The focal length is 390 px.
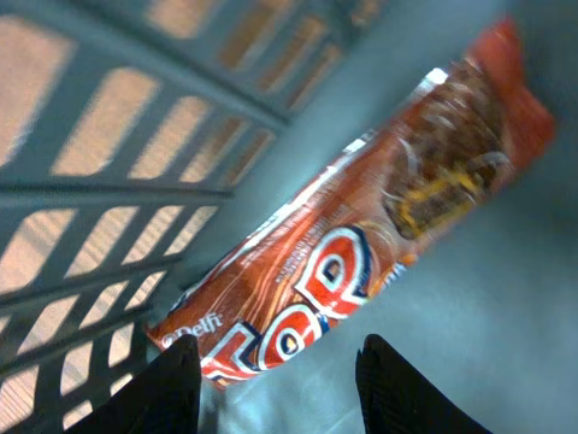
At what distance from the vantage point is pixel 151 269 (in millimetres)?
153

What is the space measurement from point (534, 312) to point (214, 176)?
0.413 feet

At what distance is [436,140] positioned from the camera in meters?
0.126

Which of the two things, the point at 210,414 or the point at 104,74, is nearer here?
the point at 104,74

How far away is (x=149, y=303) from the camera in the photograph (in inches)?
6.95

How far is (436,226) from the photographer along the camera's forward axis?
13.3cm

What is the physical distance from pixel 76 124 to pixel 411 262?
112 millimetres

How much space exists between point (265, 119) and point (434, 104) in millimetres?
55

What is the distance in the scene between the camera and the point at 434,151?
126mm

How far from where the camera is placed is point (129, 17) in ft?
0.216

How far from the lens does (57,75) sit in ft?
0.209

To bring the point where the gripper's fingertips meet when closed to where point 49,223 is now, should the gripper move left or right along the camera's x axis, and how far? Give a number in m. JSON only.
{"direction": "left", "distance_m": 0.051}

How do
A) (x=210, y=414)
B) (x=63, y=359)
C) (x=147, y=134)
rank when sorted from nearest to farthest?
(x=147, y=134), (x=63, y=359), (x=210, y=414)

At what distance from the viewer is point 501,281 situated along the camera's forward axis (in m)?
0.147

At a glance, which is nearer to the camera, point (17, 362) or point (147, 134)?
point (147, 134)

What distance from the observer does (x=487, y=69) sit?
0.121 meters

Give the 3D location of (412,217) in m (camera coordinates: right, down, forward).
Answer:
(0.041, 0.000, 0.131)

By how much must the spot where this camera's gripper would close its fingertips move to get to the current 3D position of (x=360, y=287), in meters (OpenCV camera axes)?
(0.029, -0.009, 0.044)

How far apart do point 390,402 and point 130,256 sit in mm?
97

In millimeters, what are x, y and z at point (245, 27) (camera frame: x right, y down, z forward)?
(-10, -44, 90)

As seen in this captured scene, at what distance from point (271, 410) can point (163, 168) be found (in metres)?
0.128

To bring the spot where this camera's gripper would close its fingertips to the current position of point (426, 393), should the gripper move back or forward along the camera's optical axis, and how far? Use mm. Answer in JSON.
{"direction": "back", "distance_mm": 30}

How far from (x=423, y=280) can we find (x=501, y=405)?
0.055 meters

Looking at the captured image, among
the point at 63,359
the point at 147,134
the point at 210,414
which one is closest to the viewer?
the point at 147,134

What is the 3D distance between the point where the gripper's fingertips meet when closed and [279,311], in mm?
61

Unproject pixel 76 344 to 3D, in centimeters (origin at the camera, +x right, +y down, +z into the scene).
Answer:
(-8.0, 4.8, 14.5)

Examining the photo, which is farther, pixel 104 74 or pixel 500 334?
pixel 500 334
